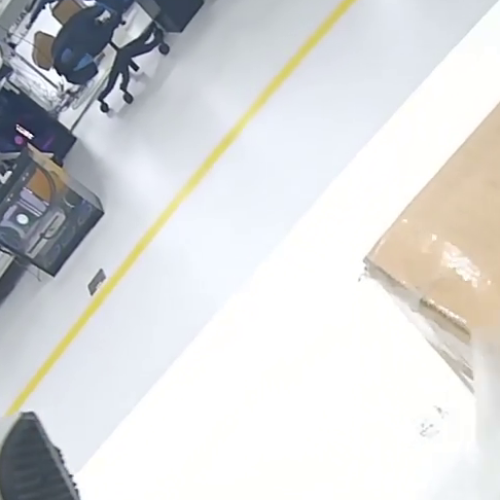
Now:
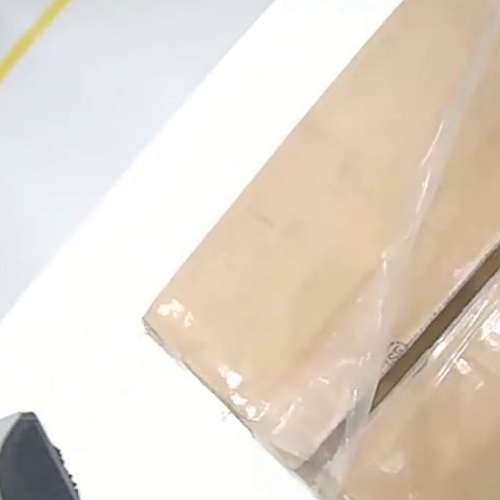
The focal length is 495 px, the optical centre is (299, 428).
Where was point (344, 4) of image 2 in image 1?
out of view
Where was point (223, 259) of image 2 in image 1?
[484, 183]
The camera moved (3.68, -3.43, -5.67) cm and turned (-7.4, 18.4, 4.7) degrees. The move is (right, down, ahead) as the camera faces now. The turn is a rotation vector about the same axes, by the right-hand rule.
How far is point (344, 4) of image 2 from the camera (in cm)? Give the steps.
In image 1: out of view, so can't triangulate
Depth ≈ 44.2 cm
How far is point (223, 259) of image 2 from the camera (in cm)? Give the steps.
In image 1: (484, 183)
Lens distortion: too large to triangulate
Depth ≈ 22.6 cm
